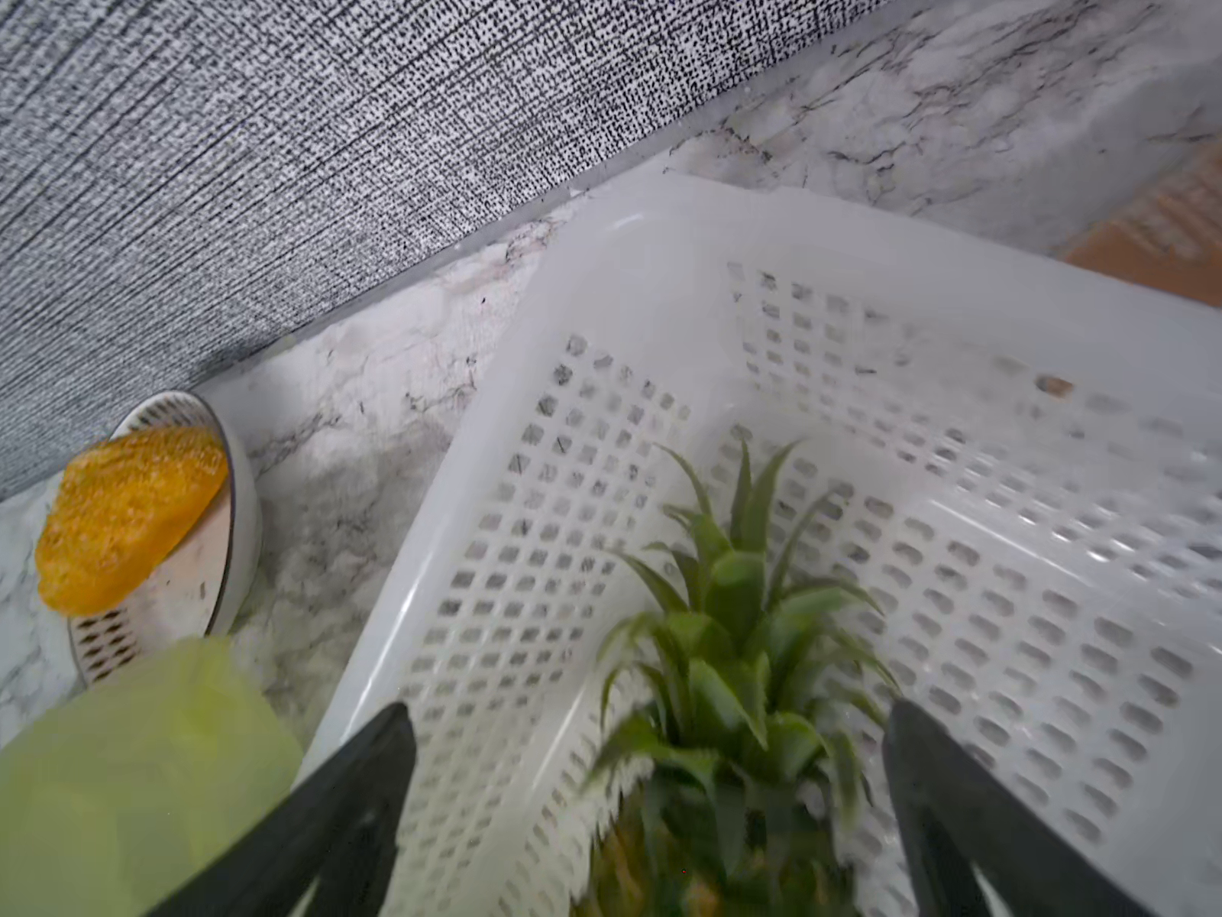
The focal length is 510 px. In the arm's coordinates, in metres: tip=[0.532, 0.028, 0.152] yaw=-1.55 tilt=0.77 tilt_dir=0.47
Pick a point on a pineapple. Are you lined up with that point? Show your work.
Pineapple: pixel (717, 842)
Where the gripper would land if it went straight down: (717, 687)
Error right in the image ≈ -0.003 m
Error up in the image ≈ -0.037 m
Image right, in the arm's axes = (cos(yaw), sin(yaw)) = (cos(-1.55), sin(-1.55)) = (0.021, -1.000)
Image up, in the arm's axes = (-sin(yaw), cos(yaw)) = (1.000, 0.021)
Move = error right × image right + error up × image up = -0.003 × (0.021, -1.000) + (-0.037) × (1.000, 0.021) = (-0.037, 0.002) m
New position = tip + move = (0.532, 0.028) + (-0.037, 0.002) = (0.495, 0.030) m
Distance to move = √((-0.037)² + 0.002²) = 0.037 m
Lined up (within 0.02 m)? 0.037 ≥ 0.02, so no
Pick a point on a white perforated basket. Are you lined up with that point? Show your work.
White perforated basket: pixel (1109, 469)
Where the gripper would land if it went straight down: (717, 687)
Error right in the image ≈ 0.097 m
Error up in the image ≈ 0.052 m
Image right, in the arm's axes = (cos(yaw), sin(yaw)) = (cos(-1.55), sin(-1.55)) = (0.021, -1.000)
Image up, in the arm's axes = (-sin(yaw), cos(yaw)) = (1.000, 0.021)
Move = error right × image right + error up × image up = 0.097 × (0.021, -1.000) + 0.052 × (1.000, 0.021) = (0.054, -0.096) m
New position = tip + move = (0.532, 0.028) + (0.054, -0.096) = (0.586, -0.068) m
Distance to move = √(0.054² + (-0.096)²) = 0.110 m
Lined up (within 0.02 m)? 0.110 ≥ 0.02, so no
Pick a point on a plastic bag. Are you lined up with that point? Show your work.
Plastic bag: pixel (127, 838)
Where the gripper would land if it went straight down: (717, 687)
Error right in the image ≈ -0.253 m
Error up in the image ≈ -0.076 m
Image right, in the arm's axes = (cos(yaw), sin(yaw)) = (cos(-1.55), sin(-1.55)) = (0.021, -1.000)
Image up, in the arm's axes = (-sin(yaw), cos(yaw)) = (1.000, 0.021)
Move = error right × image right + error up × image up = -0.253 × (0.021, -1.000) + (-0.076) × (1.000, 0.021) = (-0.081, 0.251) m
New position = tip + move = (0.532, 0.028) + (-0.081, 0.251) = (0.451, 0.279) m
Distance to move = √((-0.081)² + 0.251²) = 0.264 m
Lined up (within 0.02 m)? 0.264 ≥ 0.02, so no
